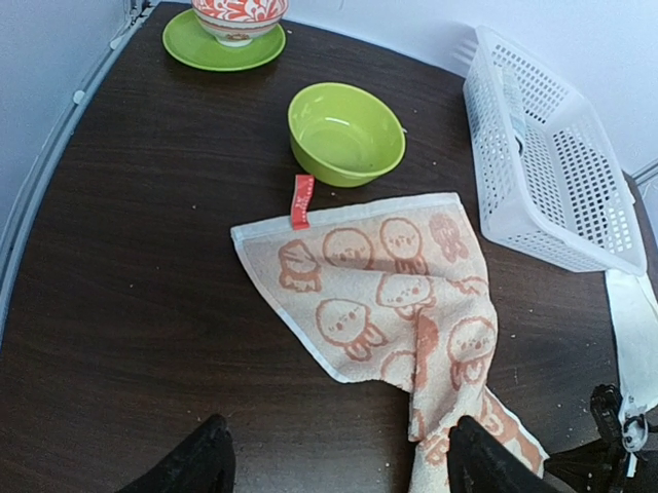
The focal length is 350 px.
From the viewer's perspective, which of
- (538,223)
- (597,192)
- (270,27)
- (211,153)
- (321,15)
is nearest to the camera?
(538,223)

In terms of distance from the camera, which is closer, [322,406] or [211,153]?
[322,406]

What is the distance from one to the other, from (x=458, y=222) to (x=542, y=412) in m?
0.24

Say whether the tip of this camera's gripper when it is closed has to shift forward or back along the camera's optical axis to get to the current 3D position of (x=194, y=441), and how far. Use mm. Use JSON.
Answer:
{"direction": "back", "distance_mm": 19}

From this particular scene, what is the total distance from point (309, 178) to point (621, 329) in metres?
0.53

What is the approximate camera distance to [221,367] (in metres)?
0.24

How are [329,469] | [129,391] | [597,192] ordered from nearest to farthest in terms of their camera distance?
[129,391] → [329,469] → [597,192]

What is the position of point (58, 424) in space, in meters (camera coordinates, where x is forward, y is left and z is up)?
(0.181, 0.212, -0.127)

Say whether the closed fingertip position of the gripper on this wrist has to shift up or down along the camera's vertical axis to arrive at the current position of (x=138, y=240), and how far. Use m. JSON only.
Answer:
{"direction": "up", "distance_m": 0.066}

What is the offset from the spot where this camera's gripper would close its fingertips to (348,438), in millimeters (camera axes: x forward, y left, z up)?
(159, -7, -93)

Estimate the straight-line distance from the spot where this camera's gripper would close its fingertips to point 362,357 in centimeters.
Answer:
18.2

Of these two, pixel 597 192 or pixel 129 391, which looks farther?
pixel 597 192

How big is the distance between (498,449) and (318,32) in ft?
1.69

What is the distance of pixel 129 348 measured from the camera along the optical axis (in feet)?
0.73

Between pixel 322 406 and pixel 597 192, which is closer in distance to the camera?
pixel 322 406

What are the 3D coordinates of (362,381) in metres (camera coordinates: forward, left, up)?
(0.273, -0.021, -0.104)

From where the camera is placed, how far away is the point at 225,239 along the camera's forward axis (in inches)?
11.01

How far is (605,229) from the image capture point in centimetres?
38.9

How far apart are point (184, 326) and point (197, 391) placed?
5.1cm

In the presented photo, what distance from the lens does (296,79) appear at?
1.225 ft

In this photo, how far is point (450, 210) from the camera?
37.1 centimetres

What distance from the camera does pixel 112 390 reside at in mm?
208

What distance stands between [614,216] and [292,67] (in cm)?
47.9

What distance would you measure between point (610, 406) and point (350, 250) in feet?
0.92

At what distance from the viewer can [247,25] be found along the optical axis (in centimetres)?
30.6

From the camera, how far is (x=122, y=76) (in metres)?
0.30

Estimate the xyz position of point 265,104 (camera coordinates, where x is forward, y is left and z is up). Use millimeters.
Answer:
(345, 78, 165)
